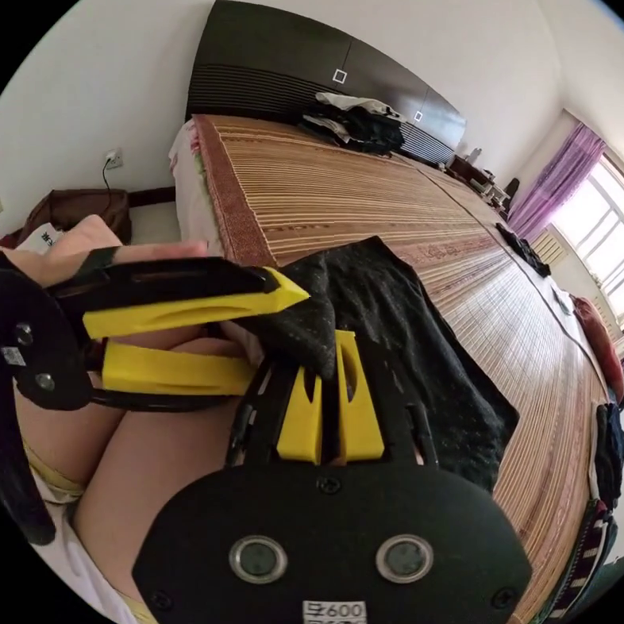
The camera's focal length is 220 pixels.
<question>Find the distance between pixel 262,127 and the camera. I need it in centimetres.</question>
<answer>73.1 centimetres from the camera.</answer>
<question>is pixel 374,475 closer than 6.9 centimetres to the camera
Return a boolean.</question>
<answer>True</answer>
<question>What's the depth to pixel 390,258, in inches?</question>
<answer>It's roughly 15.2 inches from the lens.</answer>
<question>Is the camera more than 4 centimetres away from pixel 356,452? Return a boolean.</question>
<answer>True</answer>
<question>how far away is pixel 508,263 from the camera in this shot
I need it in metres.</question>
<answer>Roughly 0.702 metres from the viewpoint.</answer>
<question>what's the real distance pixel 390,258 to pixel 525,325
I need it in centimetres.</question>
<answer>Best guess: 51.8 centimetres.</answer>
